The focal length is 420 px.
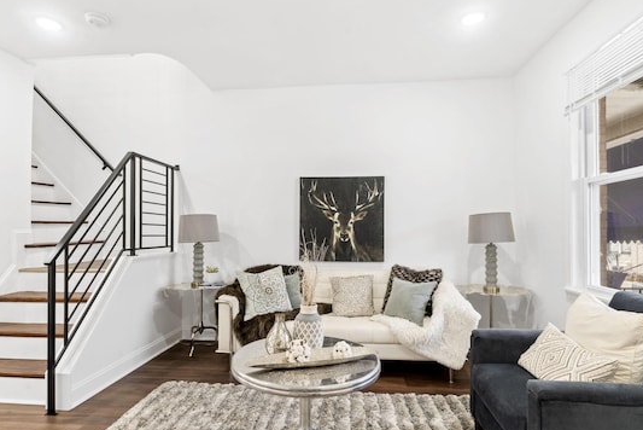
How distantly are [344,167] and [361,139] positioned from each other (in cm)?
35

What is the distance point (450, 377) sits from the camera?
11.1 feet

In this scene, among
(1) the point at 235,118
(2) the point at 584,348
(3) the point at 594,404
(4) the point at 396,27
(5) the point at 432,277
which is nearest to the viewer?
(3) the point at 594,404

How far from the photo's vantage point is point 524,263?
421 cm

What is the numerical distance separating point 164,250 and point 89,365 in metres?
1.70

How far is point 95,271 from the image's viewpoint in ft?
12.1

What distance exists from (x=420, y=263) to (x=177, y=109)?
317 centimetres

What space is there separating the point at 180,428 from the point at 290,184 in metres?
2.73

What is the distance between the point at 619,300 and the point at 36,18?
4.20 meters

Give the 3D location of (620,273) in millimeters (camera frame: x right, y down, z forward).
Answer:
(2050, 405, 2961)

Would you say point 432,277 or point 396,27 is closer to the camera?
point 396,27

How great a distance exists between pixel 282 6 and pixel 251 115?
1.78m

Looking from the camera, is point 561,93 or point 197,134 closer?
point 561,93

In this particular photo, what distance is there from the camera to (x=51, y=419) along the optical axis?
255 centimetres

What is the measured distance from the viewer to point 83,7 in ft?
9.66

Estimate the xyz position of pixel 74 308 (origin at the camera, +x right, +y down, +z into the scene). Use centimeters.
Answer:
(-195, 74, 323)

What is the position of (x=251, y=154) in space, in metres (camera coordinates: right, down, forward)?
(-0.78, -0.67, 4.65)

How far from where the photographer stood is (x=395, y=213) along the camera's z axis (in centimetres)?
448

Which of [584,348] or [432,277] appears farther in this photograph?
[432,277]

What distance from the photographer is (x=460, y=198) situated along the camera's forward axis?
4441 millimetres

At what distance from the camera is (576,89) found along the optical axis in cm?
326

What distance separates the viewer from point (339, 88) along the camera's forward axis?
4602mm

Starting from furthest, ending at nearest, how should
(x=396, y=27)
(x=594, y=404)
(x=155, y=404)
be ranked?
(x=396, y=27), (x=155, y=404), (x=594, y=404)
